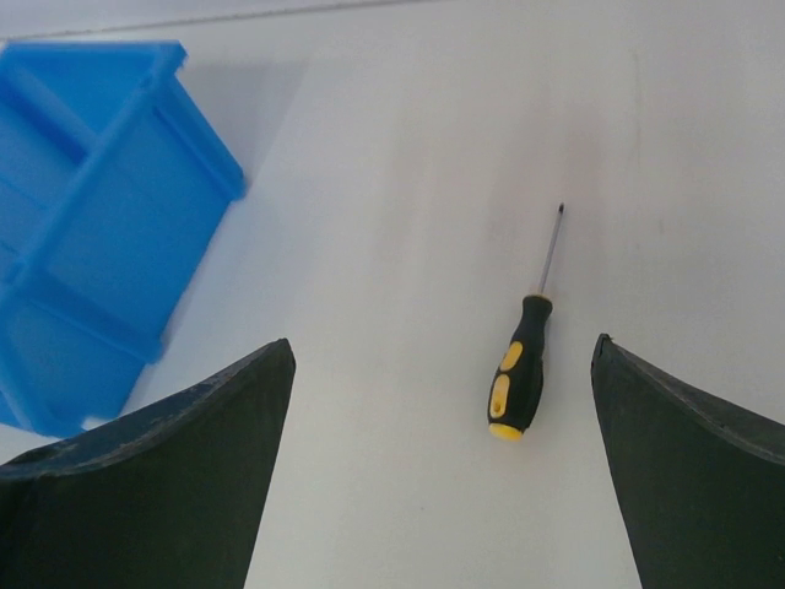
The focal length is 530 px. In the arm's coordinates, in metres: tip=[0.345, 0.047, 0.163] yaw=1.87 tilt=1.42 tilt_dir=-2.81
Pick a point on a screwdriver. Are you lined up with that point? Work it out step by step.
Screwdriver: at (521, 357)
Where the gripper would land if it went straight down: (501, 469)
Gap right in the picture: about 0.016 m
Gap up in the picture: about 0.053 m
Picture right, in the arm's axes = (cos(yaw), sin(yaw)) = (cos(1.87), sin(1.87)) = (-0.295, 0.956)
Picture up, in the arm's axes = (-sin(yaw), cos(yaw)) = (-0.956, -0.295)
Move = gap right * picture right + gap up * picture up = 0.016 * (-0.295, 0.956) + 0.053 * (-0.956, -0.295) = (-0.055, 0.000) m
Target = tip + move = (0.345, 0.047) + (-0.055, 0.000) = (0.290, 0.047) m
Distance to move = sqrt((-0.055)^2 + 0.000^2) = 0.055 m
Lined up (within 0.02 m)? 0.055 >= 0.02, so no
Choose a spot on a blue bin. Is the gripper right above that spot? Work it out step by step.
Blue bin: at (57, 246)
Where the gripper would land if it went straight down: (501, 469)
Gap right in the picture: about -0.217 m
Gap up in the picture: about 0.100 m
Picture right, in the arm's axes = (cos(yaw), sin(yaw)) = (cos(1.87), sin(1.87)) = (-0.295, 0.956)
Picture up, in the arm's axes = (-sin(yaw), cos(yaw)) = (-0.956, -0.295)
Move = gap right * picture right + gap up * picture up = -0.217 * (-0.295, 0.956) + 0.100 * (-0.956, -0.295) = (-0.032, -0.237) m
Target = tip + move = (0.345, 0.047) + (-0.032, -0.237) = (0.313, -0.190) m
Distance to move = sqrt((-0.032)^2 + (-0.237)^2) = 0.239 m
Lined up (within 0.02 m)? 0.239 >= 0.02, so no
